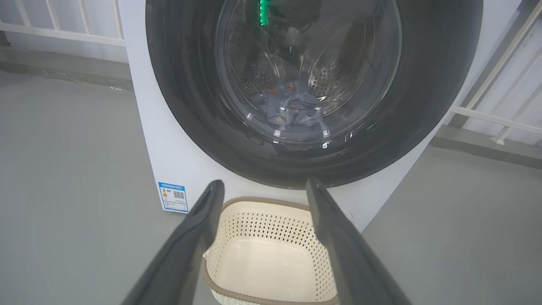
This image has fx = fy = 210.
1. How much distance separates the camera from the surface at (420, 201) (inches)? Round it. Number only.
31
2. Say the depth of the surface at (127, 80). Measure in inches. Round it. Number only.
39
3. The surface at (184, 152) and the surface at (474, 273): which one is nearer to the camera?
surface at (184, 152)
